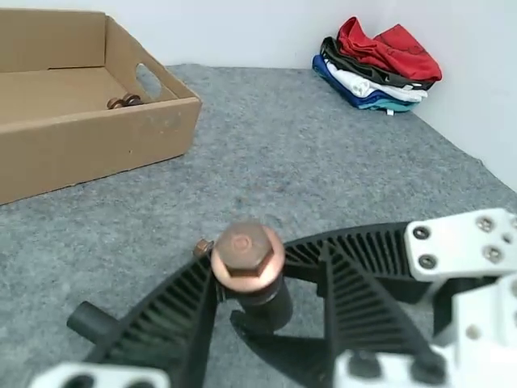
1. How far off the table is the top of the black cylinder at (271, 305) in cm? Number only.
14.8
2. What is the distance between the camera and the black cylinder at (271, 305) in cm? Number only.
12.2
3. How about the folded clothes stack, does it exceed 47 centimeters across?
No
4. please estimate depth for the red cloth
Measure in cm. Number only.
66.5
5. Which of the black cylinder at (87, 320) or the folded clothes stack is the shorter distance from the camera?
black cylinder
